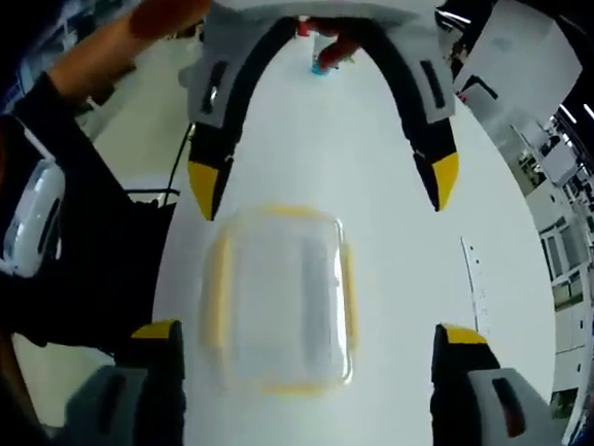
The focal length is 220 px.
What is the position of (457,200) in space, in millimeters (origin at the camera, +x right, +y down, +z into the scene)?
(402, -62, 435)

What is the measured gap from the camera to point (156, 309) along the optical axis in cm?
25.1

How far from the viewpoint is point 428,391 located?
22.4cm

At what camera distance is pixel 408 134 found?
112 millimetres

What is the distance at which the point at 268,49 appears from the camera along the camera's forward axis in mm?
82

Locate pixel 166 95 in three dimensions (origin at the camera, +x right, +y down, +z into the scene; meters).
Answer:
(-1.470, -1.441, 1.789)

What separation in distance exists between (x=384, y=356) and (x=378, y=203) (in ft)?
0.89

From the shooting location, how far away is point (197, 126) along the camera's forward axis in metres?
0.10

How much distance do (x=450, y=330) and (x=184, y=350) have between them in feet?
0.99

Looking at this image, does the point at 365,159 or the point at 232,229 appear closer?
the point at 232,229

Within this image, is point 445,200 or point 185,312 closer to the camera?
point 445,200

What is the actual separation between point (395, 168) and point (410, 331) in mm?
343

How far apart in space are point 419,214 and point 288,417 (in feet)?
1.40

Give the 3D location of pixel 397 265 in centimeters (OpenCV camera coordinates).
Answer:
(16.9, 7.0, 33.2)

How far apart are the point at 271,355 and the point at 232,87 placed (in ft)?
0.95

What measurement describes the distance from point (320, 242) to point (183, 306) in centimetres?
22.9

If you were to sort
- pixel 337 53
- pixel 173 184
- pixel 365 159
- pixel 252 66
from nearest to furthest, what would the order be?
pixel 252 66 → pixel 337 53 → pixel 365 159 → pixel 173 184

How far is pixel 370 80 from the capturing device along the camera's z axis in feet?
2.30

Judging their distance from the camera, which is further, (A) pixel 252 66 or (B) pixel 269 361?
(B) pixel 269 361

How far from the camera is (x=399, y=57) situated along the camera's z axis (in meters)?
0.07

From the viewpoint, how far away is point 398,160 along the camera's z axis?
463 millimetres

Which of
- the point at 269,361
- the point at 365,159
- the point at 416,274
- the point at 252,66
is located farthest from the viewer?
the point at 365,159

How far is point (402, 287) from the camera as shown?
0.31m
